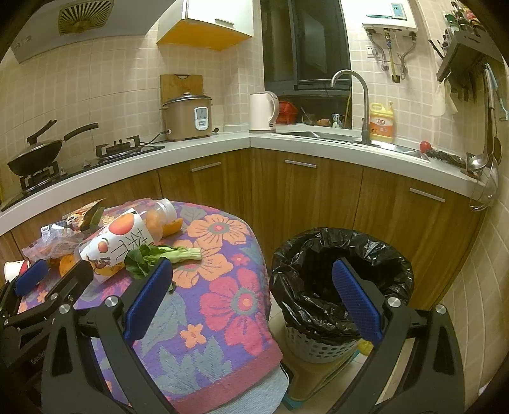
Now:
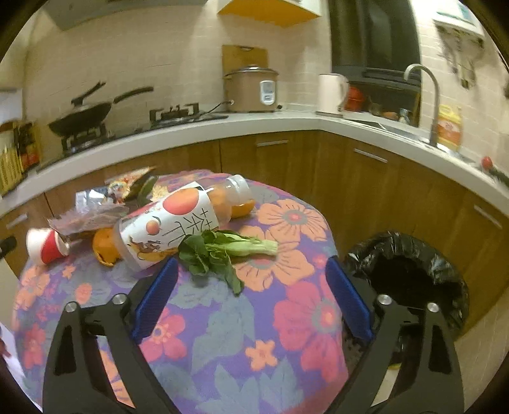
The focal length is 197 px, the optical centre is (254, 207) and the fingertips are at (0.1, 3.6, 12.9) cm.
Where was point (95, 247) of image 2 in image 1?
[61, 272]
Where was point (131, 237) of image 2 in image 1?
[88, 256]
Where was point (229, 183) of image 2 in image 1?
[158, 206]
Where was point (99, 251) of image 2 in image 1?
[65, 274]
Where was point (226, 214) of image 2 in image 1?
[158, 231]
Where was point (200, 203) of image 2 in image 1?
[136, 224]
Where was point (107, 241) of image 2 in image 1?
[70, 265]
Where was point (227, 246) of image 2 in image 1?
[160, 256]
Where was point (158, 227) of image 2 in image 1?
[107, 246]
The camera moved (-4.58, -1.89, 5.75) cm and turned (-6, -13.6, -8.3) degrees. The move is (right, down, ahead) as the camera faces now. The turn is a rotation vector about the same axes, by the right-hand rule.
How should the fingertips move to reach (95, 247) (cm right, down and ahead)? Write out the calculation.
Same point in image 1: (61, 272)
Lens distortion: too large to triangulate
Depth ≈ 20.7 cm
Right of the camera ≈ -22.6 cm
Down from the camera ≈ 5.7 cm
Offset = (right, down, depth) - fingertips = (-22.6, 5.7, 20.7) - (0.1, 3.6, 12.9) = (-22.7, 2.1, 7.8) cm
Would the fingertips close on that exact spot? no
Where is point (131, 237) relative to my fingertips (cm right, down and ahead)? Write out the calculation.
Same point in image 1: (88, 256)
Lens distortion: too large to triangulate
Depth ≈ 18.3 cm
Right of the camera ≈ -13.4 cm
Down from the camera ≈ 3.4 cm
Offset = (right, down, depth) - fingertips = (-13.4, 3.4, 18.3) - (0.1, 3.6, 12.9) = (-13.5, -0.2, 5.4) cm
Would the fingertips close on that exact spot? no
